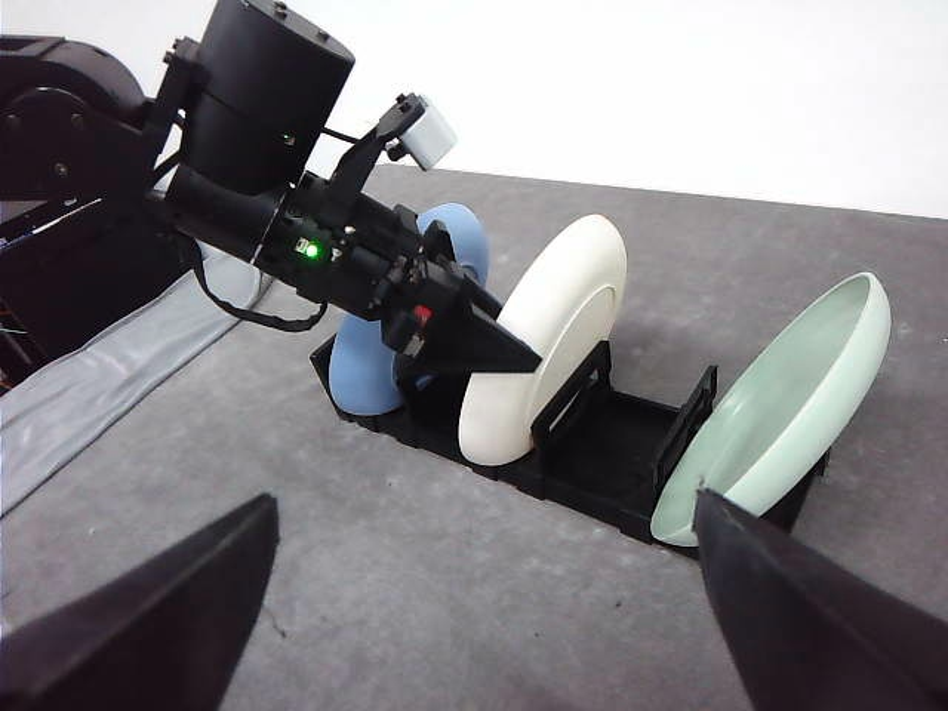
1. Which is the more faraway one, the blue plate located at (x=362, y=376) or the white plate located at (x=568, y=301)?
blue plate
